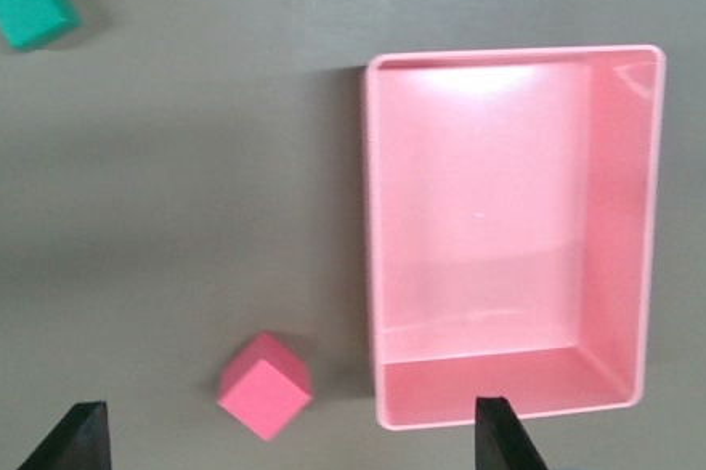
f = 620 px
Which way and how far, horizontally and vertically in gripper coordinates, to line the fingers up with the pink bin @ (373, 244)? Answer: Right 0.047 meters, down 0.034 meters.
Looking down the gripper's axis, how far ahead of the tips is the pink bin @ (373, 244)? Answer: 0.363 meters.
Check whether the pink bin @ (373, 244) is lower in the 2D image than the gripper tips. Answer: No.
